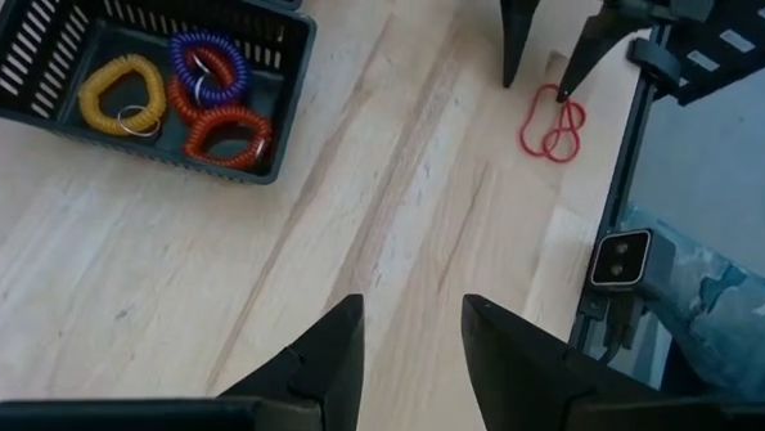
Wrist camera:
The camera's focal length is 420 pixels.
Should the camera pan right to bring the yellow elastic to the centre of the shot?
no
Swinging the camera to the left, is the black basket at (57, 37) lost from view earlier or later than the middle of the current shot?
later
